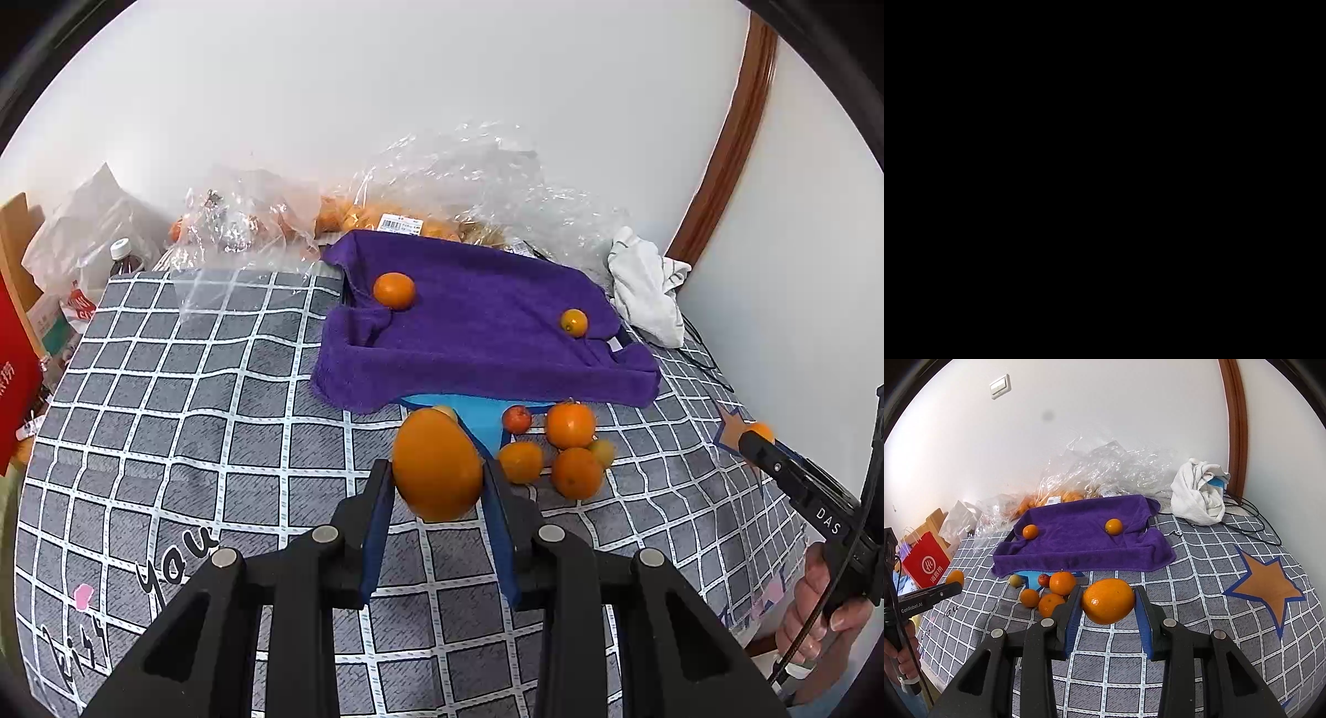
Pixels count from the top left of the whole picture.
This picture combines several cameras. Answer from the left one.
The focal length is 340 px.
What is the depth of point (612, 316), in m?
0.389
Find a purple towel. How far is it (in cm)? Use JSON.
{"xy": [486, 337], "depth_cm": 33.2}
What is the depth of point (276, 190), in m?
0.331
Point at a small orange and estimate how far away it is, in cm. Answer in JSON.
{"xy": [574, 322], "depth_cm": 35.9}
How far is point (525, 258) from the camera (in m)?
0.419
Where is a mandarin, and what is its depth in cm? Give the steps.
Location: (394, 290)
Edge pixels: (372, 291), (416, 291)
Span in the image = 416 - 372 = 44 px
Physical span ≈ 4.1 cm
Distance from the camera = focal length · physical span / span in the image = 340 · 4.1 / 44 = 31.7 cm
